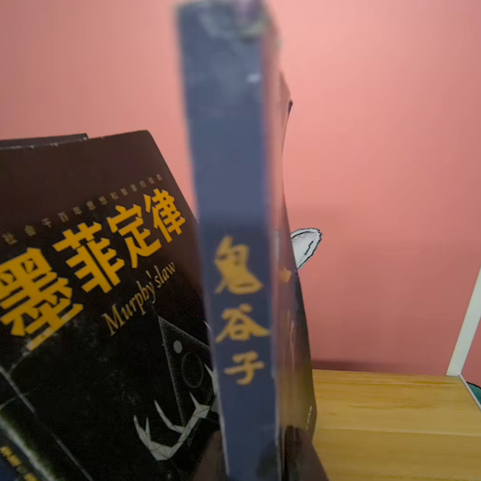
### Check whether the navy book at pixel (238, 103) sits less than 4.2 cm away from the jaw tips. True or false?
False.

